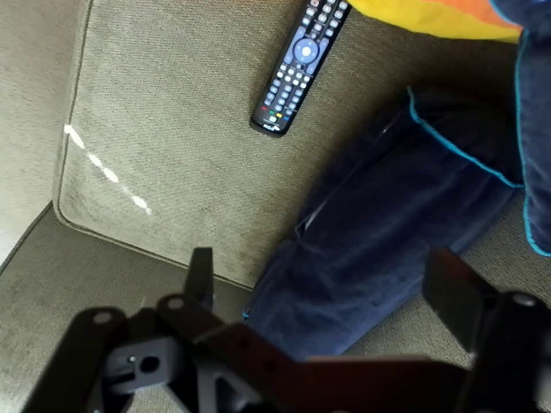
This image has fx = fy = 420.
[request] Seen from the camera, which is farther off, the spot at pixel x=285, y=44 or the spot at pixel x=549, y=297?
[reply] The spot at pixel x=285, y=44.
[request] Which one's further back, the spot at pixel x=199, y=300 or the black remote control seen at x=294, y=80?
[reply] The black remote control seen at x=294, y=80.
[request] what is distance between the spot at pixel x=194, y=318 and the black remote control seen at x=294, y=80
Use centimetres.
[reply] 41.6cm.
[request] Estimate how far the spot at pixel x=199, y=300 lies from the spot at pixel x=285, y=44 in the physical scene. Use centimetres.
[reply] 40.7cm.
[request] What depth would a depth sensor at the camera report for the spot at pixel x=194, y=318? Use centimetres.
[reply] 10.9cm.
[request] Estimate the camera's range to the spot at pixel x=393, y=66. Use centimetres.
[reply] 49.4cm.
[request] How far into the scene is the spot at pixel x=487, y=108, counting from the camera? Use centimetres.
[reply] 43.8cm.
